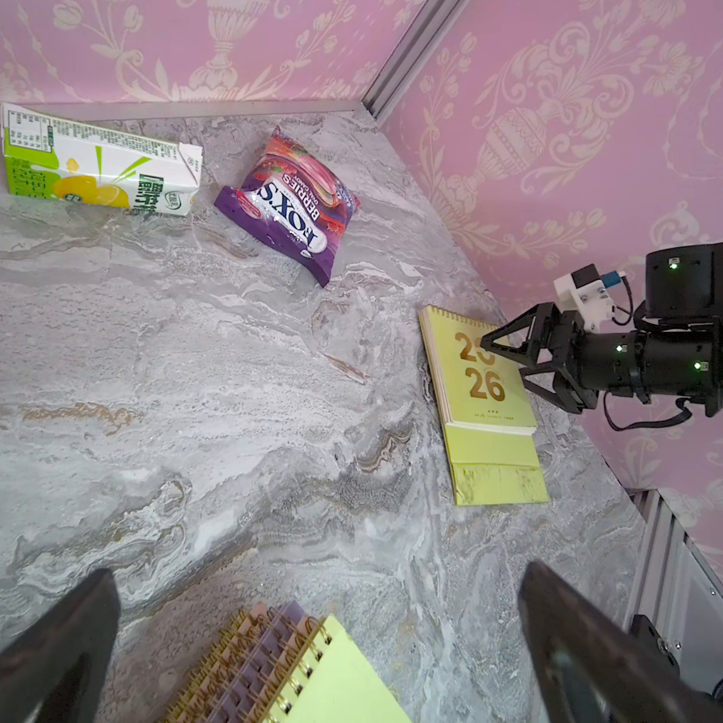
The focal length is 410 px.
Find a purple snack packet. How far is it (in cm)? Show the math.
Position in the image: (291, 204)
Edge pixels: (252, 171), (339, 244)
Size in the image = √((339 − 252)² + (244 − 171)²) = 114 px
True size ≈ 11.1 cm
Depth = focal length × true size ÷ size in the image = 410 × 11.1 ÷ 114 = 39.9 cm
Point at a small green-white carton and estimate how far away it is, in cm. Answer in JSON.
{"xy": [72, 162], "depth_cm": 29.9}
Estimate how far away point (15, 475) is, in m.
0.24
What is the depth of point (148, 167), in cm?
32.8
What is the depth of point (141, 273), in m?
0.34
